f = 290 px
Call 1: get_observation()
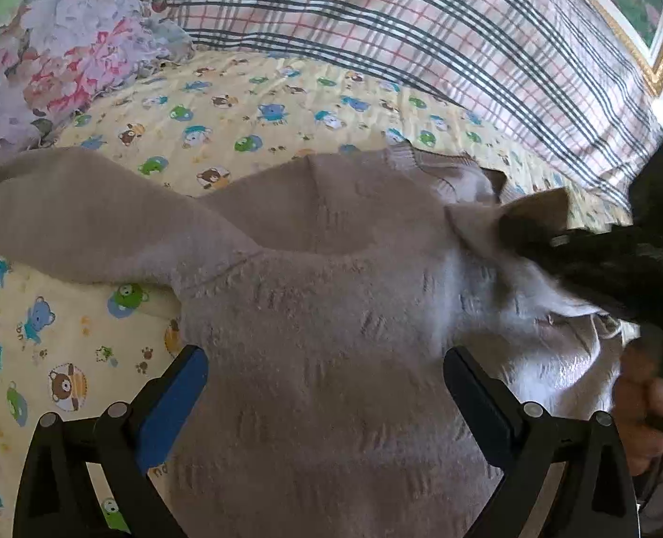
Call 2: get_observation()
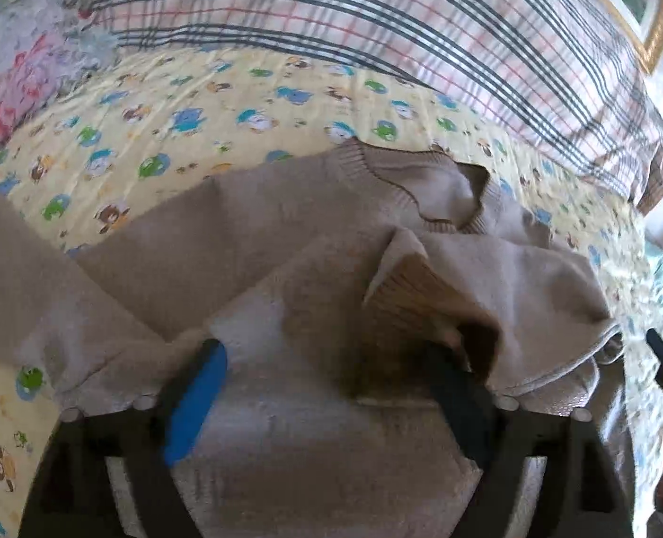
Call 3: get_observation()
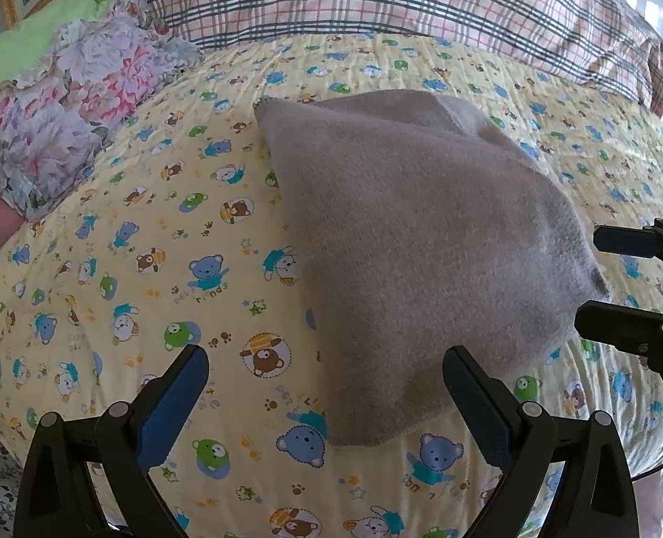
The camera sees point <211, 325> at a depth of 189 millimeters.
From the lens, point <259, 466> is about 140 millimeters away.
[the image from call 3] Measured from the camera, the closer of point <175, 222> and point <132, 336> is point <132, 336>.
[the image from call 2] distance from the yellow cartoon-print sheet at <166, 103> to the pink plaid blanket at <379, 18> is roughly 265 millimeters
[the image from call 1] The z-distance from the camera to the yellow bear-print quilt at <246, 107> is 276 millimeters.
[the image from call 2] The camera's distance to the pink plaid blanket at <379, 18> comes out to 254 millimeters.
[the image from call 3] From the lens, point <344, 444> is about 128 millimeters away.
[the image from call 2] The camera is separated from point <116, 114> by 194 millimeters.
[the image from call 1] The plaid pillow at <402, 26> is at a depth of 299 millimeters.
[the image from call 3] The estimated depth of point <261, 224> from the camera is 237 millimeters.
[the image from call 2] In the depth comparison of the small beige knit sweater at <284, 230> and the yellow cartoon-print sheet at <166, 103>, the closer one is the small beige knit sweater.
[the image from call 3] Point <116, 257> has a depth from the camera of 220 millimeters.
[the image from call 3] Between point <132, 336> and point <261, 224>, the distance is 140 millimeters.
